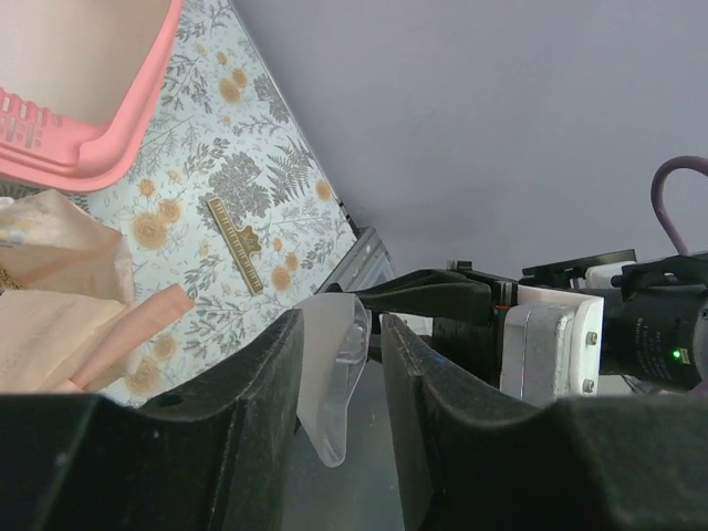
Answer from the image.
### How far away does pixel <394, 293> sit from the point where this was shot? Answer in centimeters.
Approx. 27.0 cm.

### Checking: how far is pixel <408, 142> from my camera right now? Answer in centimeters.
Approx. 77.8 cm.

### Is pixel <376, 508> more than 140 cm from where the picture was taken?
No.

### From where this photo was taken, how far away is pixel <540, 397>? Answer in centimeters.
Approx. 17.5 cm.

